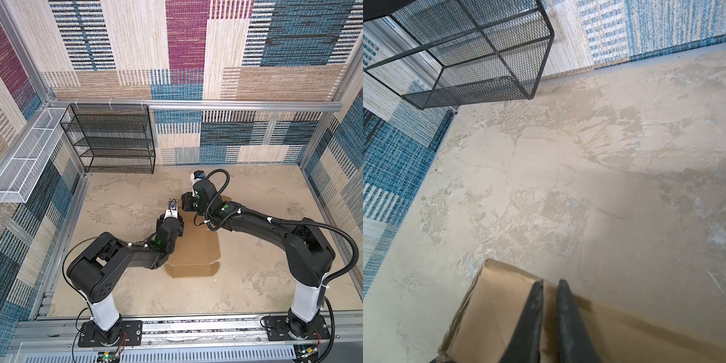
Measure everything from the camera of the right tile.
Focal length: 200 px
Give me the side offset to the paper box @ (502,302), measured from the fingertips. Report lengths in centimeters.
Left 2.5 cm
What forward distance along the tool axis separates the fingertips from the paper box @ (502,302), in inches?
0.4 in
